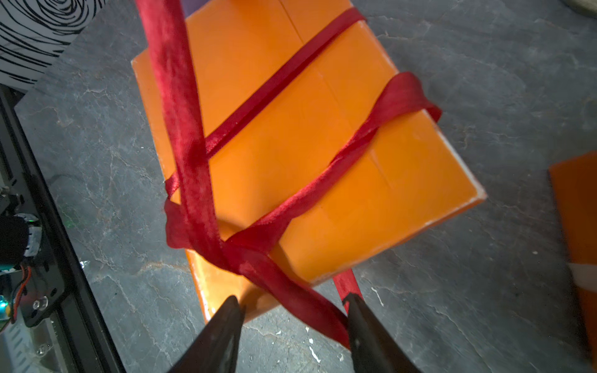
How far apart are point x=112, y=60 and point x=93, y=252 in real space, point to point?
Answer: 10.5 in
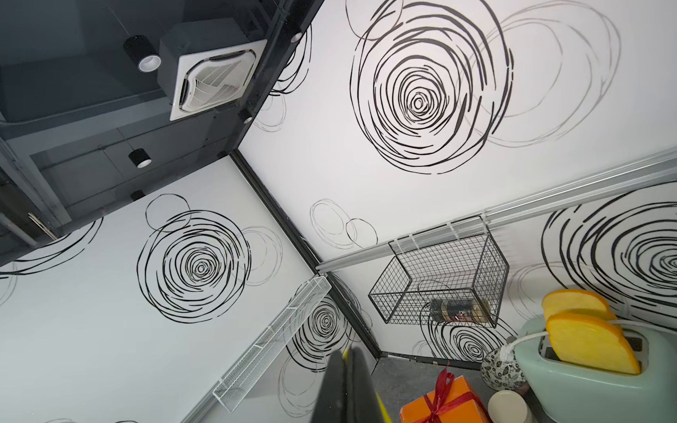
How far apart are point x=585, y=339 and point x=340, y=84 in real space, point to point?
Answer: 25.5 in
